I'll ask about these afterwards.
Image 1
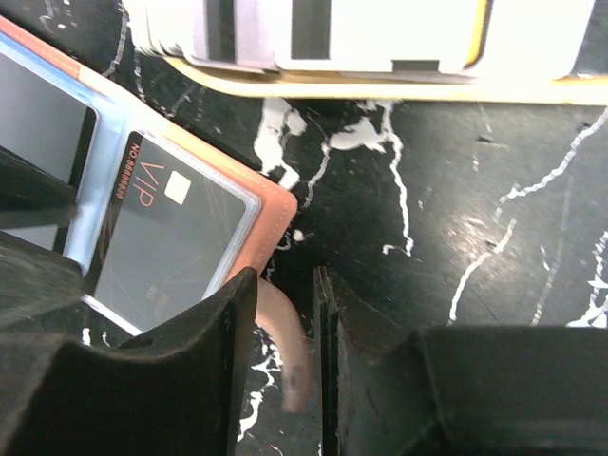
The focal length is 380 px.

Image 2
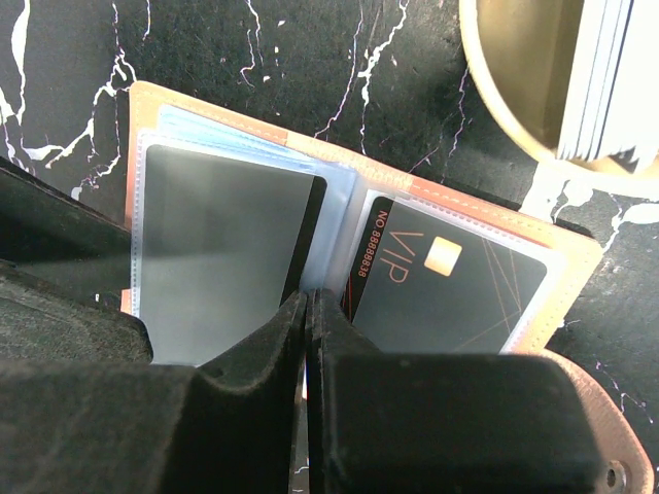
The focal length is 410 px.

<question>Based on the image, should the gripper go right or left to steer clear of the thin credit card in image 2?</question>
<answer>Left.</answer>
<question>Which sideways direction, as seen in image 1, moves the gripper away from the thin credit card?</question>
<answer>Right.</answer>
